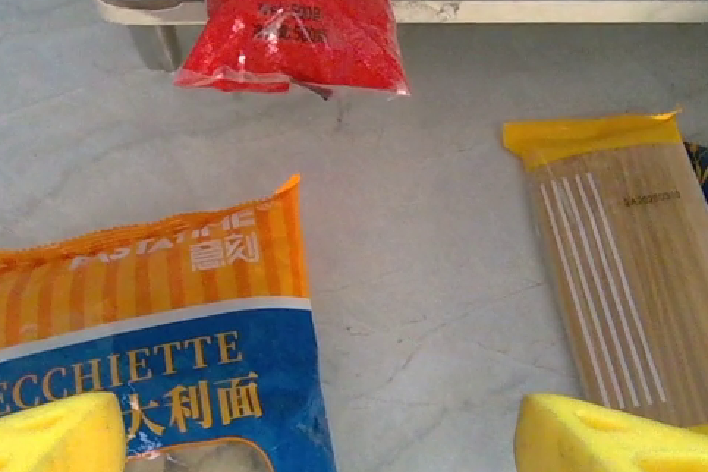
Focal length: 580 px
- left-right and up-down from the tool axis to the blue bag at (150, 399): left: 2 inches / down: 3 inches
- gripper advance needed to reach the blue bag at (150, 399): 3 inches
